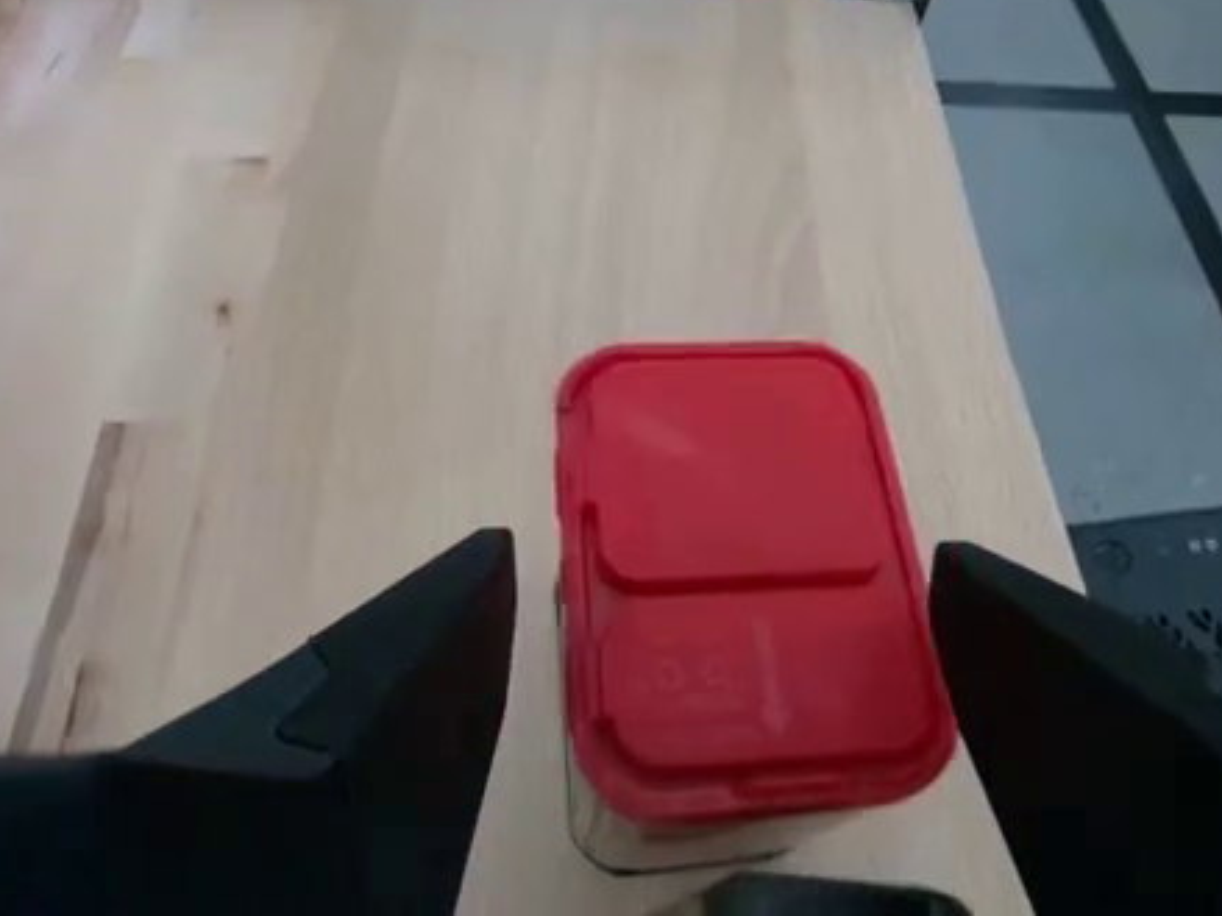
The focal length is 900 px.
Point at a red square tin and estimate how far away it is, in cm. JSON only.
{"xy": [741, 569], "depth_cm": 11.3}
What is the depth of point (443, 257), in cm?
24.3
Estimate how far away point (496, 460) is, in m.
0.212
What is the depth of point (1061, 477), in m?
1.296
